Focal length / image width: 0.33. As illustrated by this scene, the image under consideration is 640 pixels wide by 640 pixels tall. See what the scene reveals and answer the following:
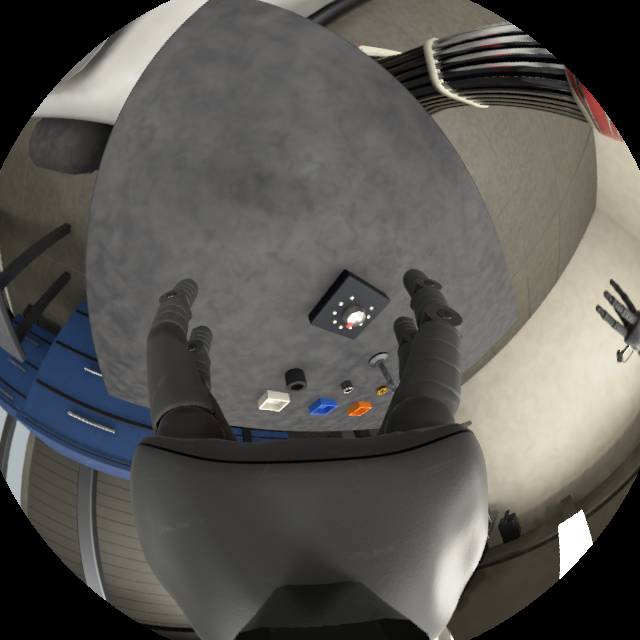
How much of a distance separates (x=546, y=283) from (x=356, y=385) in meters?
4.849

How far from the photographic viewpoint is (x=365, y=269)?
1.335 ft

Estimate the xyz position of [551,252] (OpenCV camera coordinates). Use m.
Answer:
(3.882, -1.132, 1.896)

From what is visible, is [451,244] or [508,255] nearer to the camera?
[451,244]

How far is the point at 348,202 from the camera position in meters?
0.309

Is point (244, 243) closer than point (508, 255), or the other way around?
point (244, 243)

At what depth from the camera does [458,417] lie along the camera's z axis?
4028mm

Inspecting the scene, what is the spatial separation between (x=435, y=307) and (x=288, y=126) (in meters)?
0.308

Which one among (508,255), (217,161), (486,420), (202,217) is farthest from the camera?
(486,420)

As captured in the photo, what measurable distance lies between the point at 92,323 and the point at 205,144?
1.542 ft

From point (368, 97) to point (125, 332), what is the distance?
0.657 metres

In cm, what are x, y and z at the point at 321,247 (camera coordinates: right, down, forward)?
(0.3, -12.6, 35.5)

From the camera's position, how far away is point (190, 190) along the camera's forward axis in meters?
0.232

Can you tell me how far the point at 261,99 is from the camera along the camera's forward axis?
169 mm

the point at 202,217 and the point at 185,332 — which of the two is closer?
the point at 185,332

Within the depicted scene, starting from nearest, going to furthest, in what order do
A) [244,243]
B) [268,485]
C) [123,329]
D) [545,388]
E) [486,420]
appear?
[268,485]
[244,243]
[123,329]
[545,388]
[486,420]

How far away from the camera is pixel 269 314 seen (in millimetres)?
424

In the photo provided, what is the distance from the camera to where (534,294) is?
2.544m

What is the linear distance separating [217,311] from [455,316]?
1.326ft

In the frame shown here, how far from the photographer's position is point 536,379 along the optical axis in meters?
2.739

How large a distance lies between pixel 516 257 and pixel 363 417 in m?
2.644

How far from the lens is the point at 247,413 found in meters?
0.689

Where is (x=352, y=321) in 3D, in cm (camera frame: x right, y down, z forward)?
(6.4, 0.3, 41.3)
